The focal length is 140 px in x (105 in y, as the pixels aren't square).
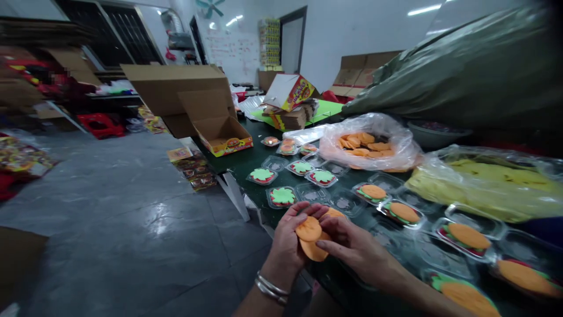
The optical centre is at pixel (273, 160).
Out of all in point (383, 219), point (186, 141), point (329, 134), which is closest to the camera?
point (383, 219)

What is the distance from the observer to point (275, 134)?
1200 millimetres

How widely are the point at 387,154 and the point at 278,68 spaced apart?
3.469 meters

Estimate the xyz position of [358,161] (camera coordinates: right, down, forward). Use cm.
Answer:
(30.3, 0.6, 50.1)

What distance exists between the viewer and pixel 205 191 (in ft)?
4.519

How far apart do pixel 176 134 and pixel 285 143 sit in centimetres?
62.1

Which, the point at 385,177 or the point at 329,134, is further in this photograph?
the point at 329,134

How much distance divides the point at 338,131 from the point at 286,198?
43.8 centimetres

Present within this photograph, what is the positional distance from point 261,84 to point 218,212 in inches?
138.68

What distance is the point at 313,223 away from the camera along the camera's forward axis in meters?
0.261

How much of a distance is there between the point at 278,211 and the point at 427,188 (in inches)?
18.77

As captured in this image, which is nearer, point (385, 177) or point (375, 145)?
point (385, 177)

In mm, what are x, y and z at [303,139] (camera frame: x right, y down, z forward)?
(161, -145, 746)

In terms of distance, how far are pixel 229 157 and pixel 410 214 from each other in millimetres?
665

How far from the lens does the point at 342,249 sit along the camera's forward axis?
0.204m

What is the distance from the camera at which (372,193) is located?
1.295ft

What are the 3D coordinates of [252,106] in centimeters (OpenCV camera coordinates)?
(-20.8, -70.4, 137.7)

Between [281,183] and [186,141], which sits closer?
[281,183]

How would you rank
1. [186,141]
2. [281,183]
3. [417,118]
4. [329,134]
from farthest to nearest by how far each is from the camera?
[186,141], [417,118], [329,134], [281,183]

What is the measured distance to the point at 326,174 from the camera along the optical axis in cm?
47.7

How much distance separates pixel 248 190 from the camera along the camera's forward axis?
0.452 meters

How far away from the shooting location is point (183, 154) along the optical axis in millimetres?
1132

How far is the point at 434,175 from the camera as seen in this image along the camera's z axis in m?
0.422
